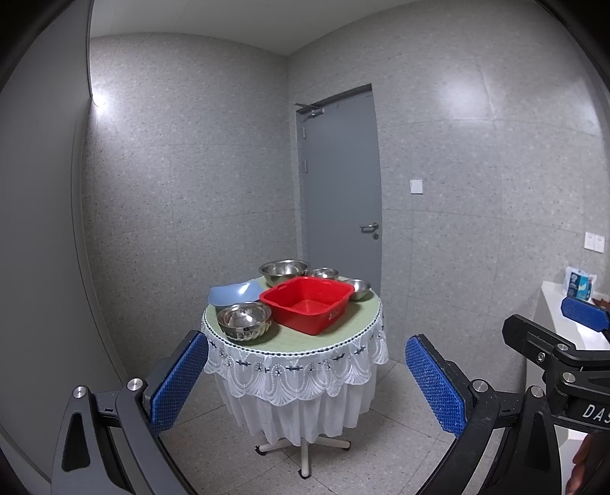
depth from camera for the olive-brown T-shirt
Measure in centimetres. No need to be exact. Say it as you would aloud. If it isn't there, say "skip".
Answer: skip
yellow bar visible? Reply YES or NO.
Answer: NO
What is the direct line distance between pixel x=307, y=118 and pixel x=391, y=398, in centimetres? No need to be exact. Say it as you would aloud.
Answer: two hundred seventy-eight centimetres
